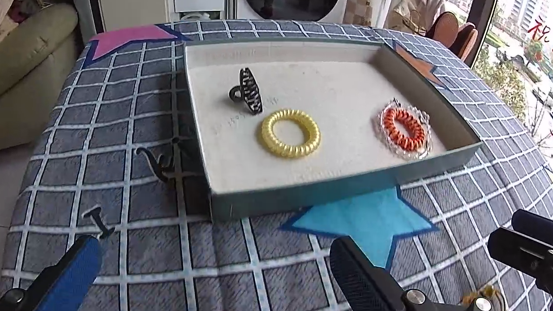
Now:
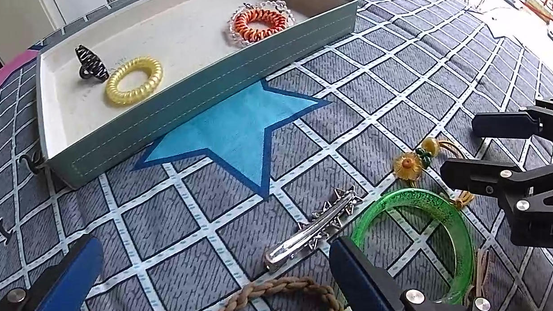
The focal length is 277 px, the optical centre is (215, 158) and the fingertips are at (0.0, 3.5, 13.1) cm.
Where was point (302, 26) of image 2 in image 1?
[443, 156]
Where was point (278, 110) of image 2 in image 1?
[404, 222]
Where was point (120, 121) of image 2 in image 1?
[292, 188]
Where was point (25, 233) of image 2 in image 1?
[134, 240]
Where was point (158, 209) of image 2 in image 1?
[298, 277]
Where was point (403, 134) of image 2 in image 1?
[475, 275]
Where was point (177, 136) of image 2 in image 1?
[323, 212]
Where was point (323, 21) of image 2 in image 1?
[457, 155]
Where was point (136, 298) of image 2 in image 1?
out of view
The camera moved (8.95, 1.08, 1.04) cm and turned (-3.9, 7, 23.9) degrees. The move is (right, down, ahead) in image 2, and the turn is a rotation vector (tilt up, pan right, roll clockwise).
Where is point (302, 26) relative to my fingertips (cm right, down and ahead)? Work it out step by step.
Match in image 1: (443, 156)
Lens distortion: too large to triangulate
Depth ≈ 18.8 cm
Right of the camera ≈ 6.7 cm
Down from the camera ≈ -10.1 cm
Offset = (right, down, depth) - fingertips = (6.7, -10.1, 18.8) - (0.0, 3.5, 13.1) = (6.7, -13.6, 5.7) cm
Between the fingers? no
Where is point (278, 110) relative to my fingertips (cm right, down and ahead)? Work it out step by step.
Match in image 1: (404, 222)
Lens distortion: too large to triangulate
Depth ≈ 18.5 cm
Right of the camera = (x - centre x) · depth / focal length = (278 - 215) · 18.5 / 277 = 4.2 cm
Down from the camera = (y - centre y) · depth / focal length = (110 - 158) · 18.5 / 277 = -3.2 cm
Offset = (right, down, depth) - fingertips = (4.2, -3.2, 18.5) - (0.0, 3.5, 13.1) = (4.2, -6.7, 5.4) cm
Between the fingers? no
